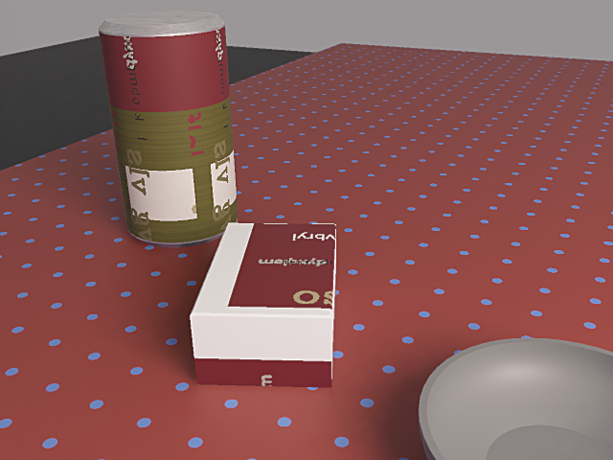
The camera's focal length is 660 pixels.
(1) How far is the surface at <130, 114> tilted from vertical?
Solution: About 0°.
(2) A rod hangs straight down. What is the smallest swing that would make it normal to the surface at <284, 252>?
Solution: About 0°.
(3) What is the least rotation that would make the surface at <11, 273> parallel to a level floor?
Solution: About 0°.
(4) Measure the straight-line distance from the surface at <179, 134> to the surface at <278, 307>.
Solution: About 13.4 cm.
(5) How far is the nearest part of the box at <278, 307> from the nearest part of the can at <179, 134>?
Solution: About 4.5 cm.
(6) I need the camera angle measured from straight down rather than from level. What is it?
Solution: About 65°.
